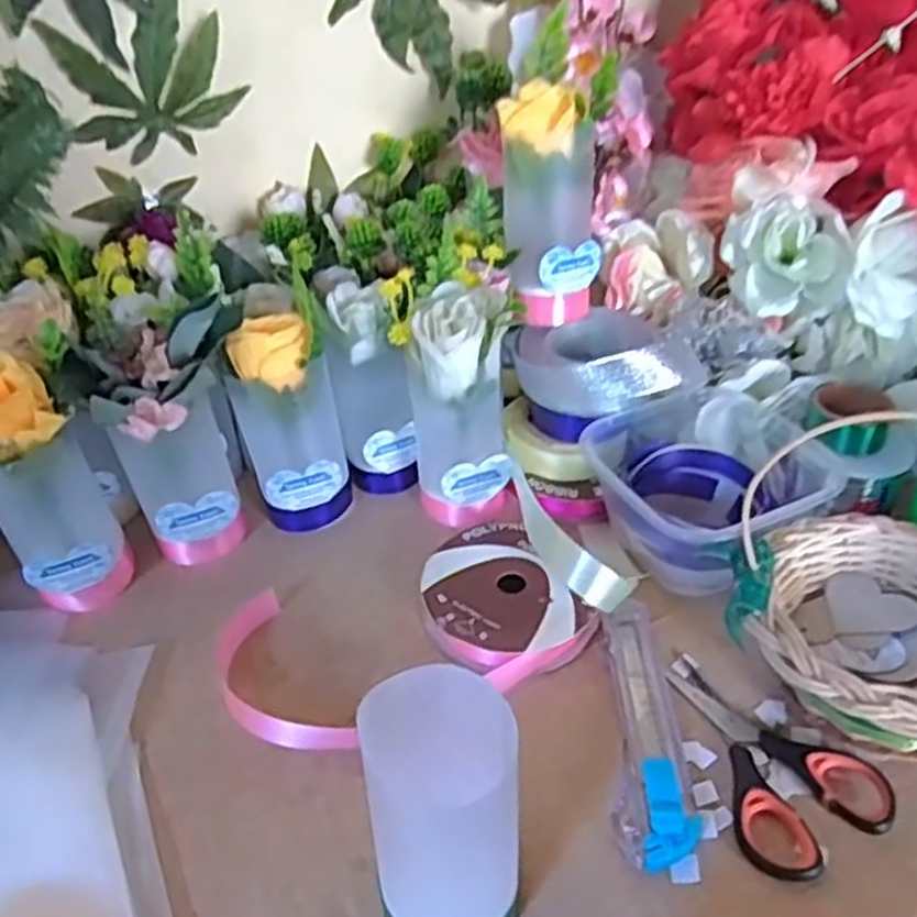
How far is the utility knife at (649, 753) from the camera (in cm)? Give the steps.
Edge pixels: (606, 616), (670, 869)
Physical size across the view ~ 12.2 cm
Apparent size = sqrt((670 - 606)**2 + (869 - 616)**2) = 261 px
Focal length ~ 860 px
Depth = focal length * physical size / apparent size = 860 * 12.2 / 261 = 40.2 cm
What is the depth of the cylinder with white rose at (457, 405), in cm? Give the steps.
Edge pixels: (454, 283), (460, 528)
Physical size across the view ~ 14.2 cm
Apparent size = sqrt((460 - 454)**2 + (528 - 283)**2) = 245 px
Depth = focal length * physical size / apparent size = 860 * 14.2 / 245 = 49.8 cm
